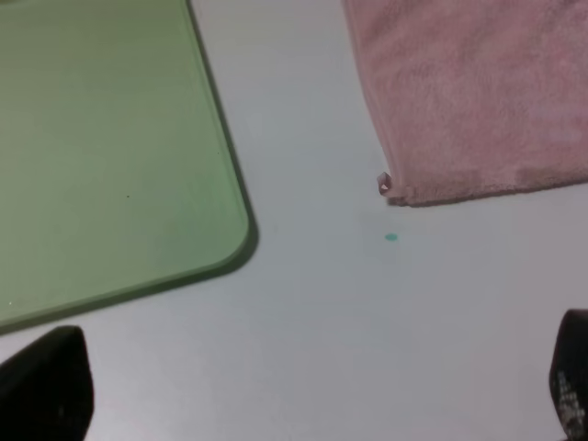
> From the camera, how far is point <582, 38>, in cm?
50.0 cm.
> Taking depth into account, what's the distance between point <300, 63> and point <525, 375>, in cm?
32.7 cm.
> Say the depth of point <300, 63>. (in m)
0.524 m.
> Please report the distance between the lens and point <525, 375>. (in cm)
36.0 cm.
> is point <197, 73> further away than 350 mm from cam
Yep.
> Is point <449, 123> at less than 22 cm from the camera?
Nope.
